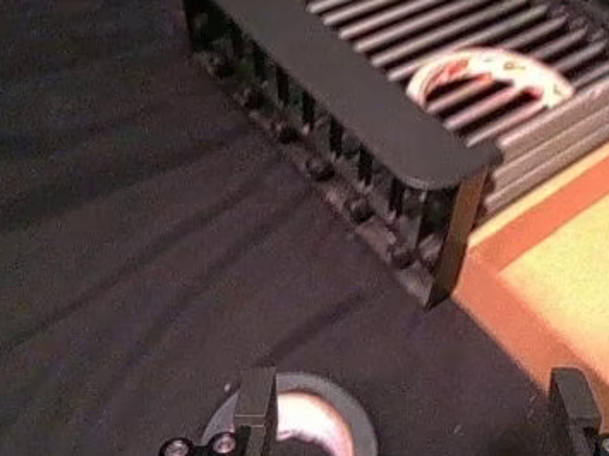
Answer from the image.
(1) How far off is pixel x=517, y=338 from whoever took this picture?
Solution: About 26.8 cm
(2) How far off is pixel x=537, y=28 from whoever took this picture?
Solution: About 40.2 cm
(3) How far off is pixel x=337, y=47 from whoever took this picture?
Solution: About 27.1 cm
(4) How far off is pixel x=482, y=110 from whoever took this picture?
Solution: About 35.6 cm
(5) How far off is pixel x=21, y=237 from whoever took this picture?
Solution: About 32.5 cm
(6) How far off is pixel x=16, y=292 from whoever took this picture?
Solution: About 30.6 cm
